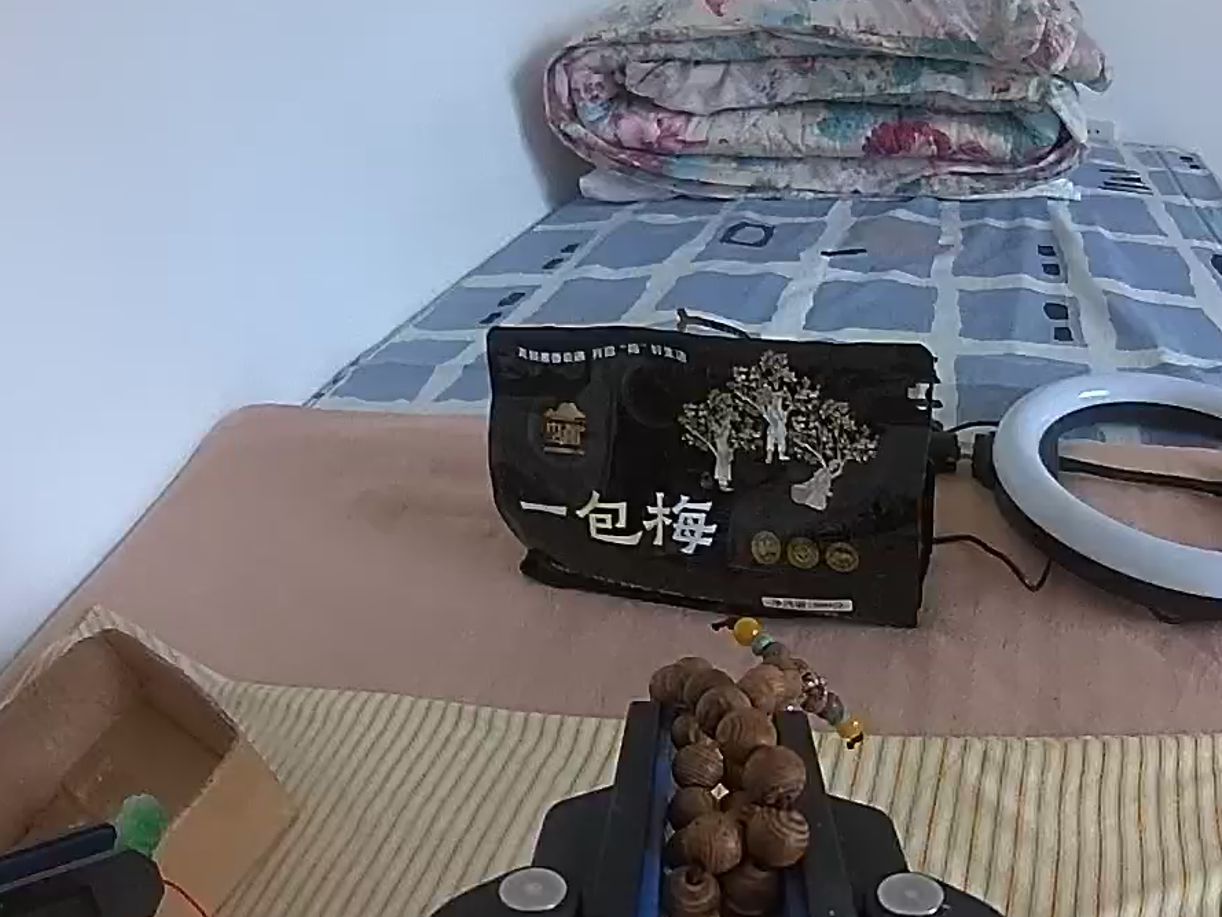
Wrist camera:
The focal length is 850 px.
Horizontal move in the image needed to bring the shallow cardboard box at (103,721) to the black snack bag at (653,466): right.
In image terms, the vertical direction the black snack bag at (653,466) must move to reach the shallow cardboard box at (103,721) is down.
